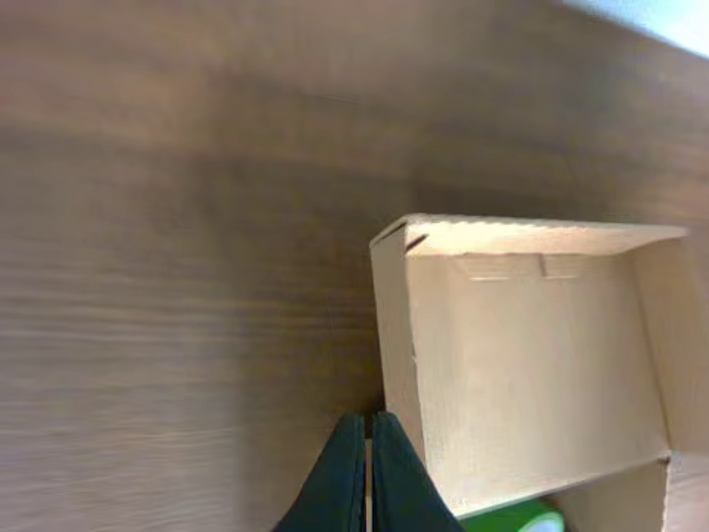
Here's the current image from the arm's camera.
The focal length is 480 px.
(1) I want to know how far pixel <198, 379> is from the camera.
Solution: Approximately 271 mm.
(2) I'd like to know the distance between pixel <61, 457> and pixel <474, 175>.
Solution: It's about 294 mm.
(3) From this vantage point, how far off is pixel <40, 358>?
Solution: It's roughly 240 mm from the lens.
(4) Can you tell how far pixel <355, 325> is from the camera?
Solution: Looks like 305 mm.
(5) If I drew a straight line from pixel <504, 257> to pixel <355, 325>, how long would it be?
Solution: The distance is about 101 mm.
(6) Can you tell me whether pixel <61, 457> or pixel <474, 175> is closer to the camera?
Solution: That's pixel <61, 457>.
